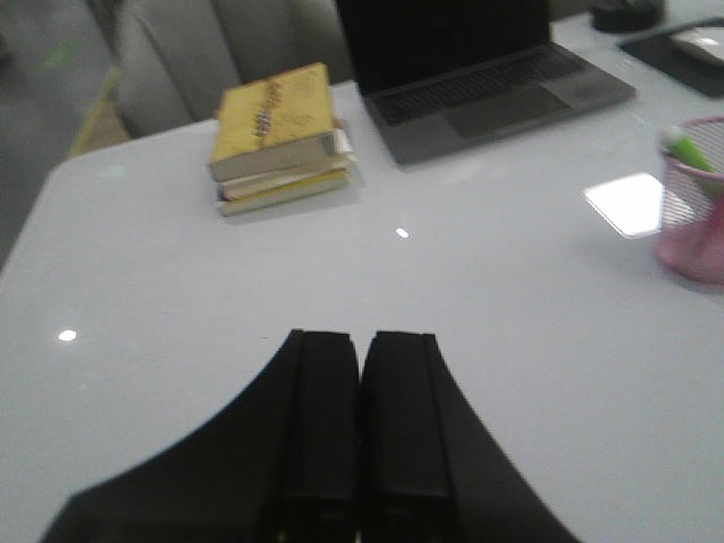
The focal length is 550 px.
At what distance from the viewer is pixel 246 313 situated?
0.504m

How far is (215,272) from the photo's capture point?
1.850 ft

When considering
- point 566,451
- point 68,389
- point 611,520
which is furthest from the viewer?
point 68,389

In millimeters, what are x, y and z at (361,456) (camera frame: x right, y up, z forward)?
(0, -31, 81)

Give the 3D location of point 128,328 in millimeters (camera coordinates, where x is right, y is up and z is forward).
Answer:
(-219, -77, 522)

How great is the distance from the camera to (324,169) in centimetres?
63.4

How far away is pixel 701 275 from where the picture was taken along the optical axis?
1.367 feet

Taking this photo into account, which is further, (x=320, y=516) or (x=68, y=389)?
(x=68, y=389)

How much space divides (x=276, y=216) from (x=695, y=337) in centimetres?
41.6

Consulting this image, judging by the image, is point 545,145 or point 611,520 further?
point 545,145

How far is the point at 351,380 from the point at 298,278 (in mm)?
435

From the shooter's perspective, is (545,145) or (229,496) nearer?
(229,496)

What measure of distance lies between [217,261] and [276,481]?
1.724 feet

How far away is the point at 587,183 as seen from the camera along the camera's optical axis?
21.85 inches

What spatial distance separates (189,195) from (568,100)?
0.485 metres

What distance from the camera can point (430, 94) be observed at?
773mm

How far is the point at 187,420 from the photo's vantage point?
42.1 centimetres

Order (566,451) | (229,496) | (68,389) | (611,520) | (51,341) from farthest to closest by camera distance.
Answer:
(51,341), (68,389), (566,451), (611,520), (229,496)

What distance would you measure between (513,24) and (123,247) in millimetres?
609

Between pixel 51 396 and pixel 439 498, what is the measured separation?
19.41 inches

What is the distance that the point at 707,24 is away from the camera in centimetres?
79.1

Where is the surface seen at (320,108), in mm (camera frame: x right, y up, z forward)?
(-50, 164, 657)

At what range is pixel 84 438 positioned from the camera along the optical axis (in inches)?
16.80
